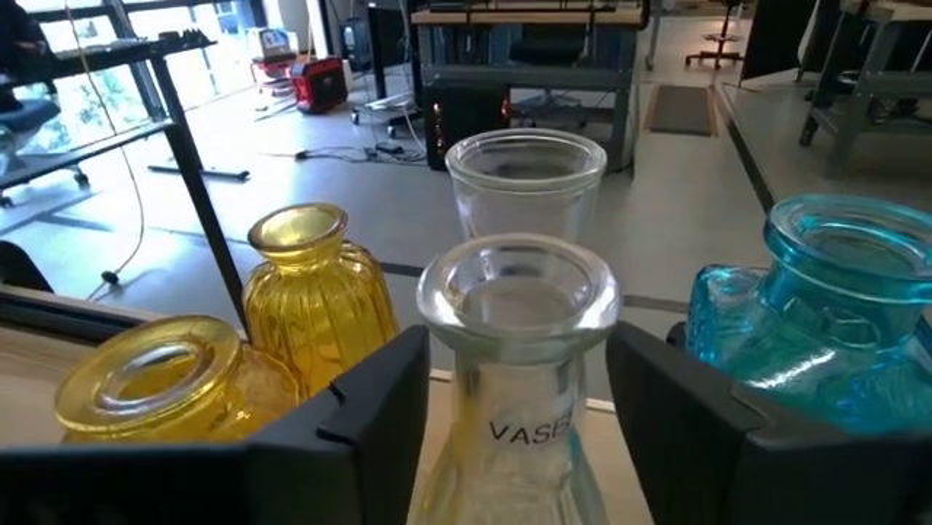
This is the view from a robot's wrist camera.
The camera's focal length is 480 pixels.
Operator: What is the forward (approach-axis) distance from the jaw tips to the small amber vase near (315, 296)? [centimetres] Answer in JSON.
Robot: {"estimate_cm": 6}
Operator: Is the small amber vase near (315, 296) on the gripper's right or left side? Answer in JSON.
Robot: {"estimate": "left"}
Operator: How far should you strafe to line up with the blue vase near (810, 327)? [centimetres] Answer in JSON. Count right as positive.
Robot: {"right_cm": 8}
